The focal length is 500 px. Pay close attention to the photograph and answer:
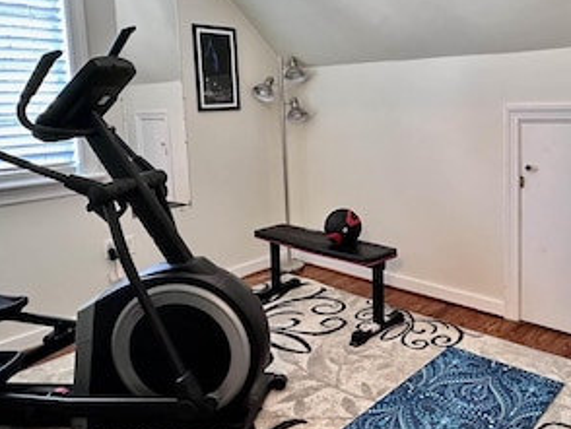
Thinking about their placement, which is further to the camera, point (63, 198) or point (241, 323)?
point (63, 198)

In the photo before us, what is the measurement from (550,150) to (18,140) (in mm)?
3011

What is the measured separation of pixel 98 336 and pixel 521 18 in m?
2.57

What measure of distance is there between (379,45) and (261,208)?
5.45 ft

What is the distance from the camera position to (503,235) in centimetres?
295

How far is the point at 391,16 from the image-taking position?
9.68ft

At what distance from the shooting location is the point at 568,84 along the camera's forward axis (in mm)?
2473

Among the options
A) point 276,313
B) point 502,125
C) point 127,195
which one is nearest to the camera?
point 127,195

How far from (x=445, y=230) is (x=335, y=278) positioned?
40.4 inches

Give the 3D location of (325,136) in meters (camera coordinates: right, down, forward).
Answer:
(0.35, -0.64, 3.98)

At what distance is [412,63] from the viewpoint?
322 cm

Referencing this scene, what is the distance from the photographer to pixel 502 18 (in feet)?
8.19

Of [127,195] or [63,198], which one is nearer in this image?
[127,195]

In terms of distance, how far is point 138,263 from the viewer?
12.0ft

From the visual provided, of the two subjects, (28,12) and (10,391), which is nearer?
(10,391)

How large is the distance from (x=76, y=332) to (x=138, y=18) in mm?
2016

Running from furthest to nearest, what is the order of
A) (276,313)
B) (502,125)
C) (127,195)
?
(276,313), (502,125), (127,195)

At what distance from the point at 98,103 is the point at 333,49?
195 centimetres

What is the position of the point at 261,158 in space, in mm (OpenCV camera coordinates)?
(-152, -482, 4141)

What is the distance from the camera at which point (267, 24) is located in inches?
147

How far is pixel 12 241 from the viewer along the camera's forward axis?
315 centimetres

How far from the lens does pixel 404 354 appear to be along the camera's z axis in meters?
2.72

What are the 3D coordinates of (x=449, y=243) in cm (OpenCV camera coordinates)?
(114, 19, 331)
